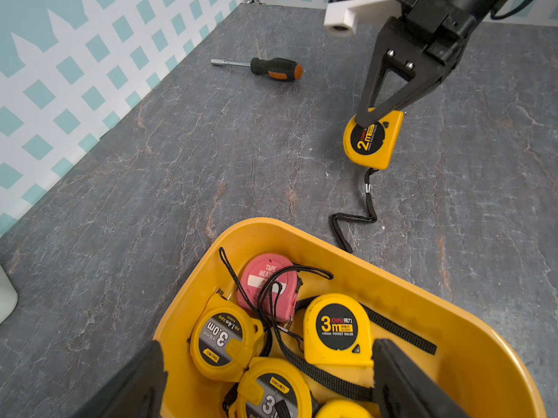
Input: Is the gripper's aim off the pink tape measure located at (267, 263) by no more than 3cm? Yes or no?
Output: No
Input: How far away does the shallow yellow storage box located at (476, 368) sit from the point where this was shot (centimetres)?
Output: 17.9cm or so.
Input: How far away is the yellow plastic tape measure located at (272, 382) from the hand's fingertips (centimetres)?
Output: I'd put it at 12.4cm.
Input: How do I reposition the tool tip sideways and up or down so it's aimed at the shallow yellow storage box located at (476, 368) (centimetres)?
Output: Move 15.1cm to the right and 8.5cm down.
Input: distance camera the pink tape measure located at (267, 263)
[centimetres]
Output: It's roughly 25.6cm from the lens.
